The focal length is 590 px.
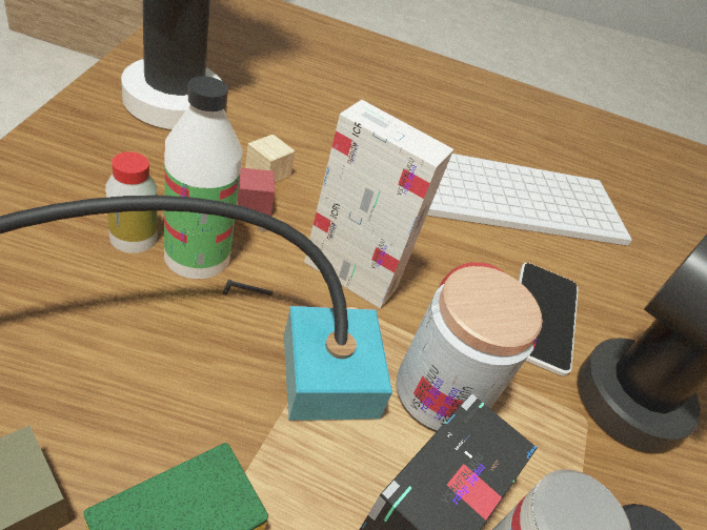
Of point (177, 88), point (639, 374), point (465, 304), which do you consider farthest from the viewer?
point (177, 88)

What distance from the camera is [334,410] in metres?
0.490

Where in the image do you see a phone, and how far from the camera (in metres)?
[556, 318], 0.641 metres

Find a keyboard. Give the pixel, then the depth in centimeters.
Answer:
(527, 200), 77.5 centimeters

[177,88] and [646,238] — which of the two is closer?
[177,88]

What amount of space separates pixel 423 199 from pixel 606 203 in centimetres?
43.5

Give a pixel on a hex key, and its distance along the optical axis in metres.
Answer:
[244, 286], 0.580 metres

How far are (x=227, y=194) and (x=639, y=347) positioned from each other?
0.401 meters

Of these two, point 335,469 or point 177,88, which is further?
point 177,88

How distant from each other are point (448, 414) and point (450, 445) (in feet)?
0.228

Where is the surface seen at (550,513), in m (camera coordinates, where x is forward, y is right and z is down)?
(0.351, 0.119, 0.151)

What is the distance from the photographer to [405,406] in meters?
0.520

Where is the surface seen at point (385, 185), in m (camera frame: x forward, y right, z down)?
(0.515, 0.028, -0.069)

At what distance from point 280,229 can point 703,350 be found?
36.7cm

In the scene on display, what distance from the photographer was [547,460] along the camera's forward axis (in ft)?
1.709

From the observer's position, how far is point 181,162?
486 millimetres

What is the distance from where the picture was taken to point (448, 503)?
0.392 m

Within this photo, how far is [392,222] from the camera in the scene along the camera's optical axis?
0.533m

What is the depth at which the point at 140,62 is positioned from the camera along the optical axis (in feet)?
2.477

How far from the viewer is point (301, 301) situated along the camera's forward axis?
1.929 feet

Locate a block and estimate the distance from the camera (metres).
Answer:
[2,487], 0.379 metres
